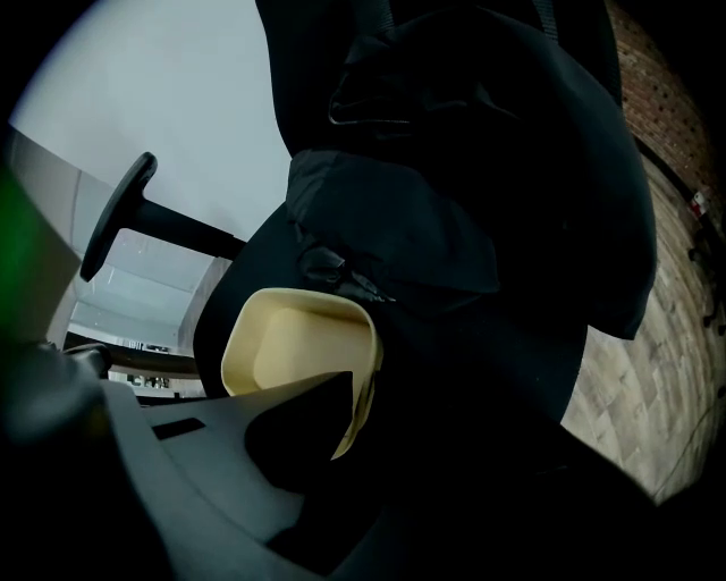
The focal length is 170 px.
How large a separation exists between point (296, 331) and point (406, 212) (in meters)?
0.158

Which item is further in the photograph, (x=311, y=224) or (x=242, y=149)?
(x=242, y=149)

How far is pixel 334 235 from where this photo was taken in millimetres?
185

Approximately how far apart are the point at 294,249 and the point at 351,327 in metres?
0.182

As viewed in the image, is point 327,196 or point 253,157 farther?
point 253,157

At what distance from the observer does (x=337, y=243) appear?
0.186 meters

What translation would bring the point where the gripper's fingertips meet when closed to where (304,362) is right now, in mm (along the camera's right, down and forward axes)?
(-48, 20, 51)

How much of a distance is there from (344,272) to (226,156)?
18.79 inches

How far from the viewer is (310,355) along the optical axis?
0.516 ft

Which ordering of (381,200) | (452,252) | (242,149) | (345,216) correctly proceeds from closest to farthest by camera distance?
1. (452,252)
2. (381,200)
3. (345,216)
4. (242,149)

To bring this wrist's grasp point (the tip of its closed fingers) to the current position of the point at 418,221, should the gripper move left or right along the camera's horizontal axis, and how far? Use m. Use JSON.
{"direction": "right", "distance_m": 0.054}

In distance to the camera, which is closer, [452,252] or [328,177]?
[452,252]

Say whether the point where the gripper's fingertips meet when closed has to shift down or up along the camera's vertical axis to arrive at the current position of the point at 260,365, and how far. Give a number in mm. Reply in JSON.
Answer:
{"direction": "down", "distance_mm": 36}

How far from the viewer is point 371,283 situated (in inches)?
6.97

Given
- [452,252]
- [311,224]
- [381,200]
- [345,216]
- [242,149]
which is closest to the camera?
[452,252]

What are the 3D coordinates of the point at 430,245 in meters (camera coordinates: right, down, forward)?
(0.056, -0.035, 0.129)

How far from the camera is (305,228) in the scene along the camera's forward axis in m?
0.215

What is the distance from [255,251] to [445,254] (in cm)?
33.1

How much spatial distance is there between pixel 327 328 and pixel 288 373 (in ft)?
0.214

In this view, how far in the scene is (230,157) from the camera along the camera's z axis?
31.6 centimetres

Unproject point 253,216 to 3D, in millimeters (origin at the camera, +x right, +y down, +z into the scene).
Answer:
(-343, -233, 473)

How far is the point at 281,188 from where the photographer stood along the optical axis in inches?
17.83

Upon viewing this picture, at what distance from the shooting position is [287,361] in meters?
0.164

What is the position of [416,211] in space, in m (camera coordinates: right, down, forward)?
(0.047, -0.065, 0.133)

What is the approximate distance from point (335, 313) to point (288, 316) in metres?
0.067

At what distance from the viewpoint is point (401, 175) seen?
0.452 feet

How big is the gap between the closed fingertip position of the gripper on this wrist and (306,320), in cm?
8.4
